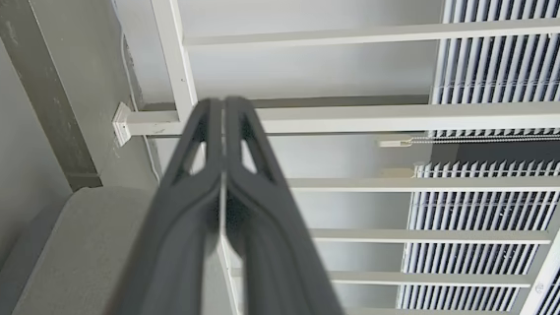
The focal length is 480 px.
- Give me the range from the camera to the surface at (x=457, y=256). [m] Digits only.
= 1.341
- How far into the scene is the surface at (x=395, y=57), counting from the camera (m)? Digits only.
= 1.083
- Say how much deeper the surface at (x=429, y=273) sits than the surface at (x=141, y=112). [m] Digits only.
= 0.362
- Is the surface at (x=19, y=168) nearer to the camera than the surface at (x=505, y=36), or the other way round?
= surface at (x=19, y=168)
- Give me the depth of the surface at (x=288, y=98). [m] Digits only.
= 1.151
